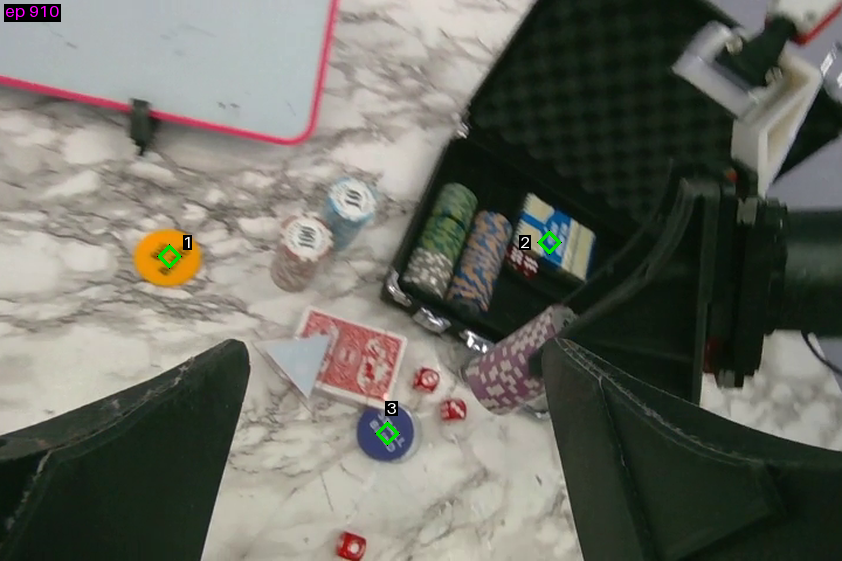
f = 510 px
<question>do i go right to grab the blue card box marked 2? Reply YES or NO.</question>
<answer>YES</answer>
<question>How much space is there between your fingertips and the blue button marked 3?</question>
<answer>28.4 cm</answer>
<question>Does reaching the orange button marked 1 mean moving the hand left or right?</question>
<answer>left</answer>
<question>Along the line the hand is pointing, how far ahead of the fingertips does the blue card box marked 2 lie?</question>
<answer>29.6 cm</answer>
